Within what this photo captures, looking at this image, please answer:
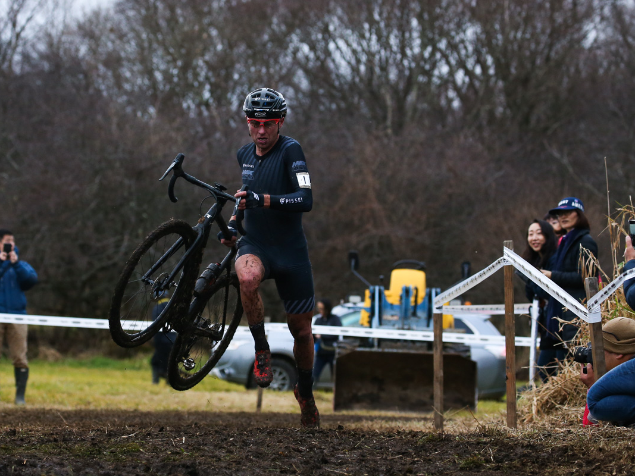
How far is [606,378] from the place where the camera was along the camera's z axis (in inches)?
400

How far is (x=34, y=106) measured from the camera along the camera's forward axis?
150ft

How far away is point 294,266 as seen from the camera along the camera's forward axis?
40.8 feet

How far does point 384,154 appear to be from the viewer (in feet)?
153

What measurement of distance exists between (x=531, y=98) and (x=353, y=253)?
2686 cm

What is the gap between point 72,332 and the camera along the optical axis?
4091 cm

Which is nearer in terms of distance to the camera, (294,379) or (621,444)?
(621,444)

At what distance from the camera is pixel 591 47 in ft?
170

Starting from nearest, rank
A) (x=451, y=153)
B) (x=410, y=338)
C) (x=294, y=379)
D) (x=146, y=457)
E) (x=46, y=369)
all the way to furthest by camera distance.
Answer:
(x=146, y=457) < (x=410, y=338) < (x=294, y=379) < (x=46, y=369) < (x=451, y=153)

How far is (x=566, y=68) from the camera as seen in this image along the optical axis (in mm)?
53002

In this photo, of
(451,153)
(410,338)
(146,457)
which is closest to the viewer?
(146,457)

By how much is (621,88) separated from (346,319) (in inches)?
907

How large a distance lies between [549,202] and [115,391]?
62.8 feet

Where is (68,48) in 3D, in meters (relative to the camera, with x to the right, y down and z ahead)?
(-7.98, -6.07, 50.72)

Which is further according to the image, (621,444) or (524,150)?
(524,150)

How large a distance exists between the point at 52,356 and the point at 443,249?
1147cm

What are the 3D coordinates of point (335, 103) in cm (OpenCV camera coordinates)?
(62, -451, 5303)

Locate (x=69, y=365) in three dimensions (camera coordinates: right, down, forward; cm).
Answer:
(-587, 301, 3759)

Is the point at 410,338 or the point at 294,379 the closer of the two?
the point at 410,338

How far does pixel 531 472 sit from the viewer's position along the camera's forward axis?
8438mm

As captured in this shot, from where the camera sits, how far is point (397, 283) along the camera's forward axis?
91.4ft

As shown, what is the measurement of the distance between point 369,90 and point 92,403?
1176 inches

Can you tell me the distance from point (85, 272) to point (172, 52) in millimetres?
11983
